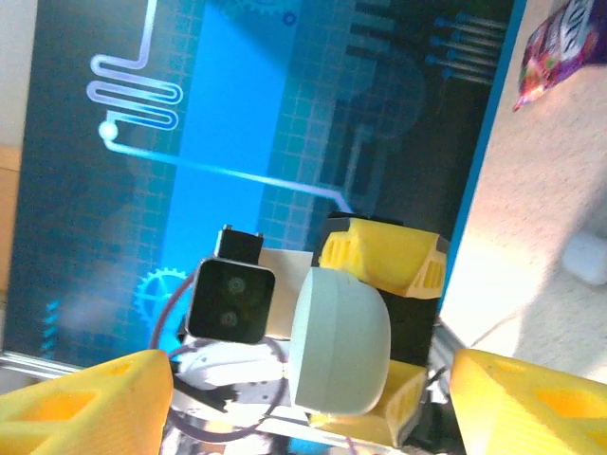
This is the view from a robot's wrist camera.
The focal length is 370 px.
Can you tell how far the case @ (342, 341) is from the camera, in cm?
The estimated depth of the case @ (342, 341) from the camera is 9.8 cm.

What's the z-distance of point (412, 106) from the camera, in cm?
Point (412, 106) lies at roughly 76.2 cm from the camera.

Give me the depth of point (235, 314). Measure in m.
Point (235, 314) appears at a camera distance of 0.193 m.

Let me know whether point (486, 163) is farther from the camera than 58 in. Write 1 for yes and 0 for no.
0

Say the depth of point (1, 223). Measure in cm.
From the viewpoint of this photo, point (1, 223) is 170.4 cm away.

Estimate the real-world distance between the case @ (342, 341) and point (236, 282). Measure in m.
Point (236, 282) lies at a distance from the case @ (342, 341) of about 0.106 m.

